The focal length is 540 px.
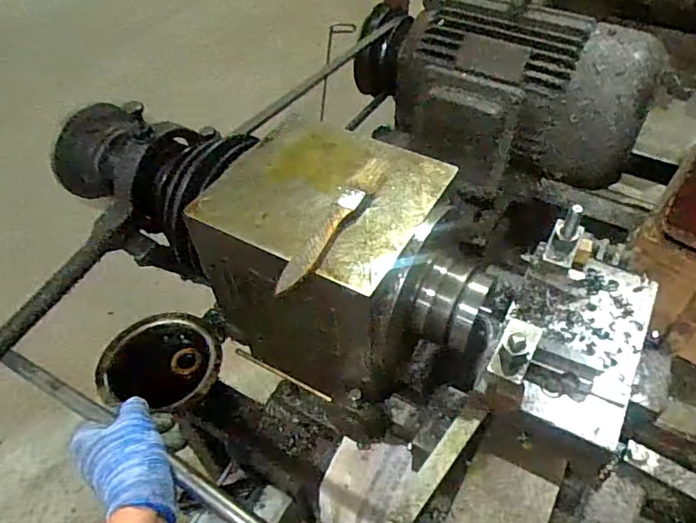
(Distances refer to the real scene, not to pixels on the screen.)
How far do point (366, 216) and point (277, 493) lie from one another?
0.387m

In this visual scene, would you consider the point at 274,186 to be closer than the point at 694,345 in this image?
Yes

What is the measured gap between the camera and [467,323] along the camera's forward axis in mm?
422

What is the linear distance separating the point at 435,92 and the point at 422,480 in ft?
1.334

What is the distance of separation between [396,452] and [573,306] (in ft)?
0.789

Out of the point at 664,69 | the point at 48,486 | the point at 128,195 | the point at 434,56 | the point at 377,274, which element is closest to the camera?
the point at 377,274

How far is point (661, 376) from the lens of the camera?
0.483 meters

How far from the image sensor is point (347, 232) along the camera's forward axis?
408 millimetres

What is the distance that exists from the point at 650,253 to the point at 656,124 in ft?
1.871

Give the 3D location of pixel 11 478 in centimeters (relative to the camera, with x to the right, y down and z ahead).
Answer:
(-79.7, 51.5, 132.4)

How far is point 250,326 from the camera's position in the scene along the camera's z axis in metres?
0.552

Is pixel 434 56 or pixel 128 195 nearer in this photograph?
pixel 128 195

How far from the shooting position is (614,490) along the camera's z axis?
42.1 cm

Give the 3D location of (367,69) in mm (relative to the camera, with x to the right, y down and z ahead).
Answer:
(28, -274, 767)

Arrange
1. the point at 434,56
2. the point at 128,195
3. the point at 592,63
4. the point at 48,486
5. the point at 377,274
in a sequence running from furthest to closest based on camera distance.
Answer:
the point at 48,486 → the point at 434,56 → the point at 592,63 → the point at 128,195 → the point at 377,274

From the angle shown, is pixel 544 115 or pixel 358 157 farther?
pixel 544 115

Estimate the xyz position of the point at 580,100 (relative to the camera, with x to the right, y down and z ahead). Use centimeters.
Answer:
(25.9, -17.9, 58.4)

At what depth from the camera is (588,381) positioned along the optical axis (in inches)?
16.19

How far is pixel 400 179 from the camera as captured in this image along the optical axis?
0.446 meters

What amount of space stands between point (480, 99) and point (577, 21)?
0.164 meters

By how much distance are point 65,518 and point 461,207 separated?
3.973ft

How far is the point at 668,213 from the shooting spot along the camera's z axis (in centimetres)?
53.9

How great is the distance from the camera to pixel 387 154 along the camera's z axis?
464mm
